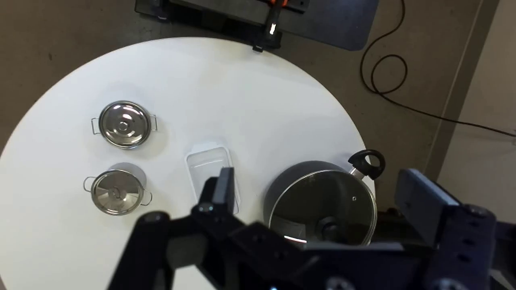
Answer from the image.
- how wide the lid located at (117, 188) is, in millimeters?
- 91 millimeters
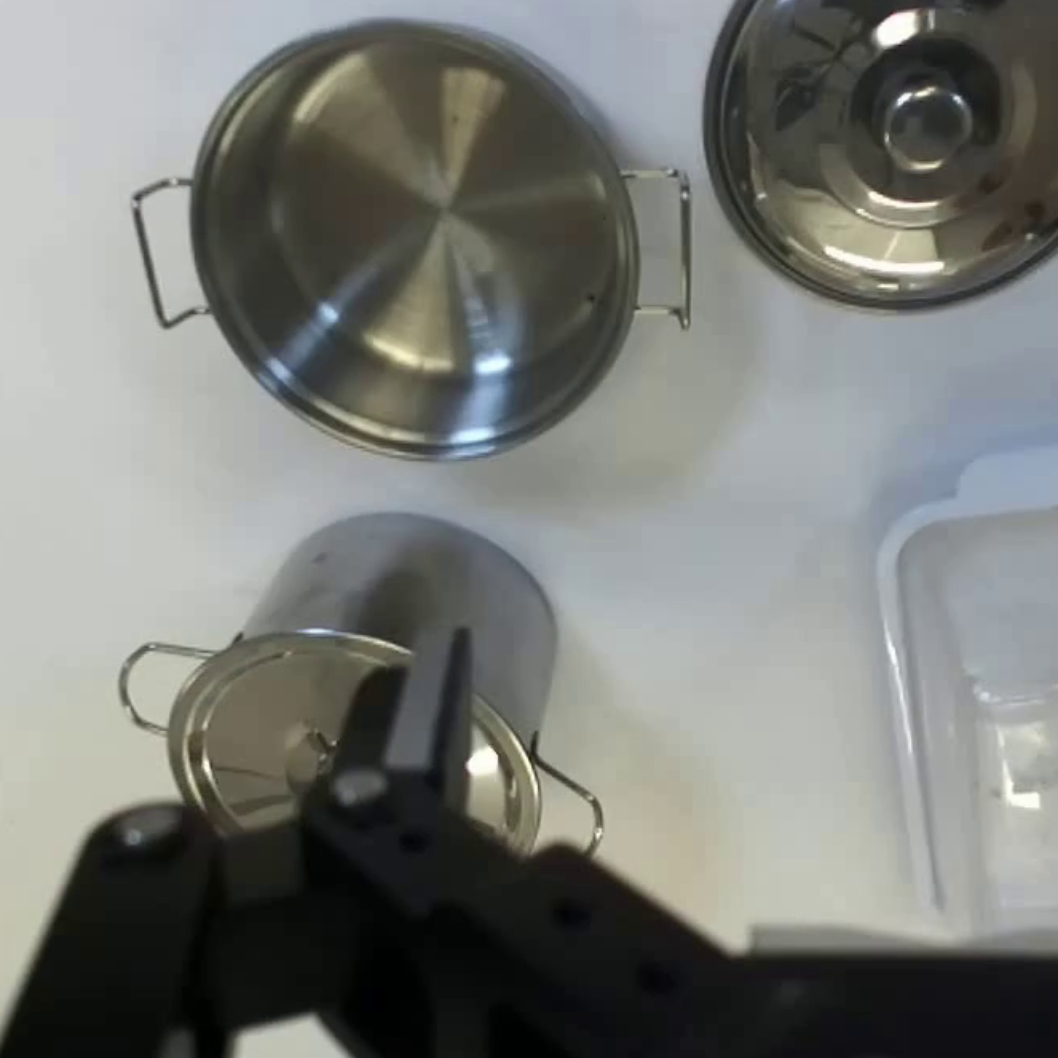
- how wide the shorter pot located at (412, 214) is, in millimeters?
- 103 millimeters
